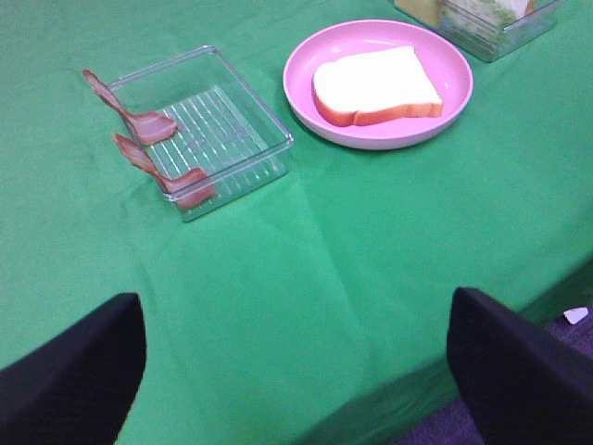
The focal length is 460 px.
Query: If this photo were printed and then turned round through a half circle, which side would the bacon strip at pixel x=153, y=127 be on, left or right?
Result: right
Query: Within the frame, could more equal-width items be lined up side by side to the right of the bacon strip than to its left?
Result: yes
